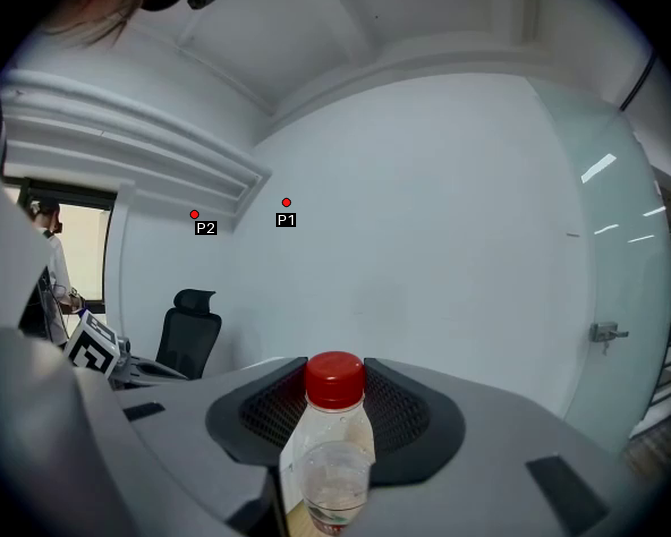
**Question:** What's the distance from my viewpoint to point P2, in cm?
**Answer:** I'd estimate 117.7 centimetres.

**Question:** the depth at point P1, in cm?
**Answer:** Looks like 115.6 centimetres.

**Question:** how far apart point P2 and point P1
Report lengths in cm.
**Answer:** Best guess: 82.9 centimetres.

